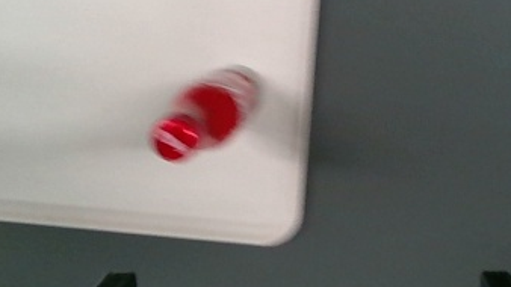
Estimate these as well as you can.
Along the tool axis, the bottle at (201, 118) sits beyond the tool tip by 0.240 metres.
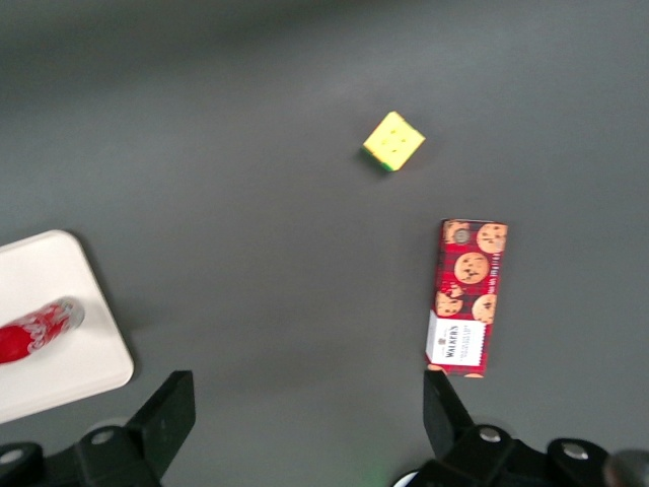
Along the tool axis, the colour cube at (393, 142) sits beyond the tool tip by 0.382 metres.
